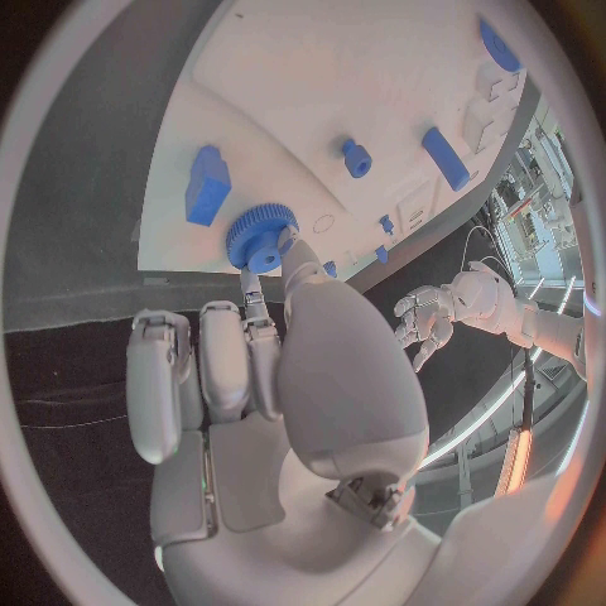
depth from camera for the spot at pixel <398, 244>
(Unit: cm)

It's roughly 33.4 centimeters from the lens.

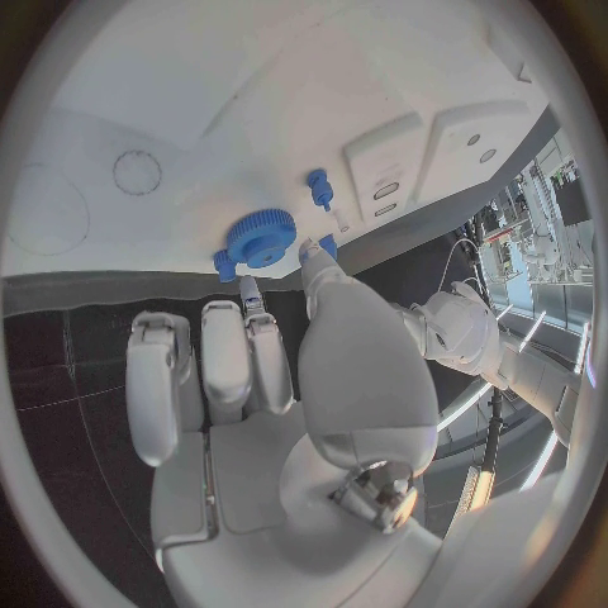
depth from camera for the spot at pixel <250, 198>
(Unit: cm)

It's roughly 10.5 centimeters from the lens.

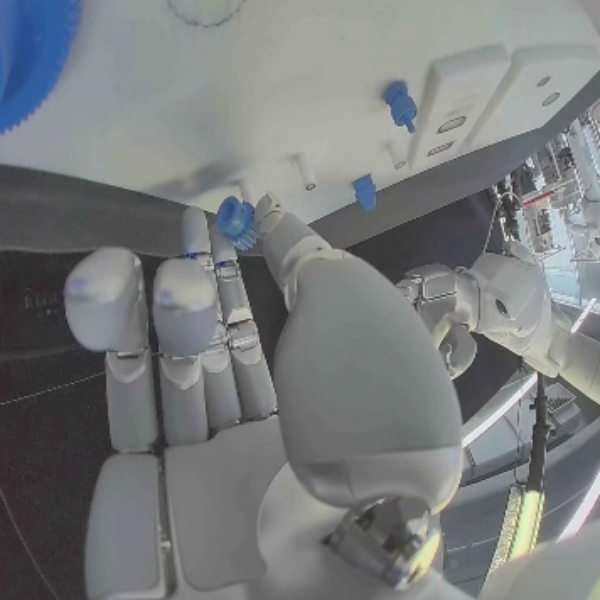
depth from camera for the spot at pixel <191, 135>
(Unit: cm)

It's roughly 8.8 centimeters from the lens.

